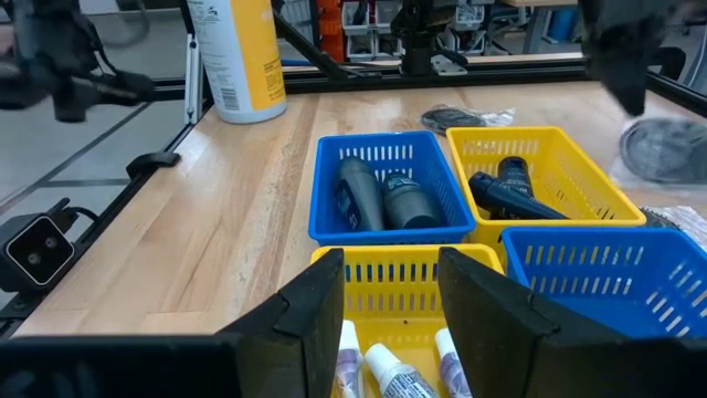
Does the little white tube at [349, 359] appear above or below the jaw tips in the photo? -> below
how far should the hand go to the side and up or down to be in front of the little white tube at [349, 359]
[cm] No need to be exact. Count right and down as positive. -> -1, +9
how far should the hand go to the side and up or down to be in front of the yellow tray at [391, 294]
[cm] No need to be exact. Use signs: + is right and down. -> +1, +9
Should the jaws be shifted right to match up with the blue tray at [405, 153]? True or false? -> true
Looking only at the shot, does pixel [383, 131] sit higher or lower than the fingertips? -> higher
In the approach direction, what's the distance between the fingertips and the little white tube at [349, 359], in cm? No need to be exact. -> 6
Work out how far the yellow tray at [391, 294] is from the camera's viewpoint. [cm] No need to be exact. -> 24
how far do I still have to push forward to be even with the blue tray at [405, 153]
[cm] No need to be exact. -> 26
